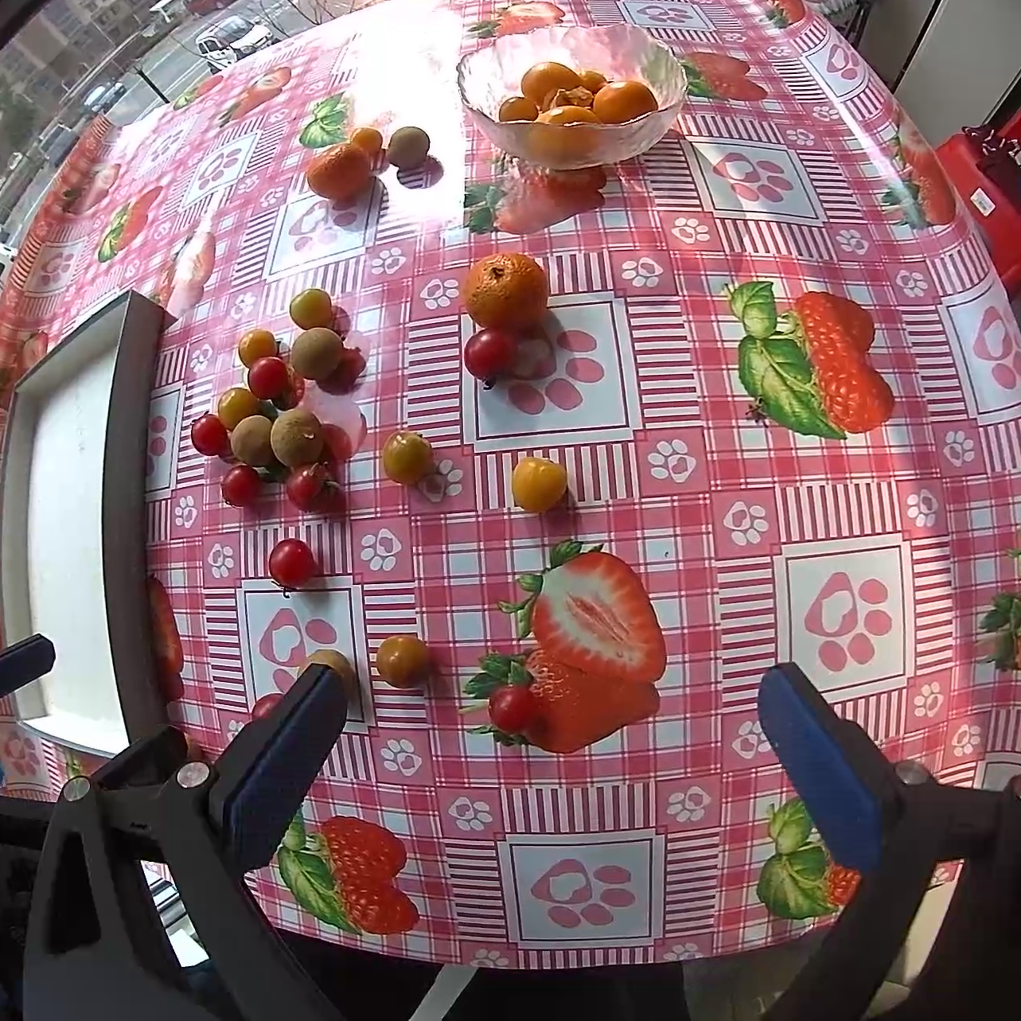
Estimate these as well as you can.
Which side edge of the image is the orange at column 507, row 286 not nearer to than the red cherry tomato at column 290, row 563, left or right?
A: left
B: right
A
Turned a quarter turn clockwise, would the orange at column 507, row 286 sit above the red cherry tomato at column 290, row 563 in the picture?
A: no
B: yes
A
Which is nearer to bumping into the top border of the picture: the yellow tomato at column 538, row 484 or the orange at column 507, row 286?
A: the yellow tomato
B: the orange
B
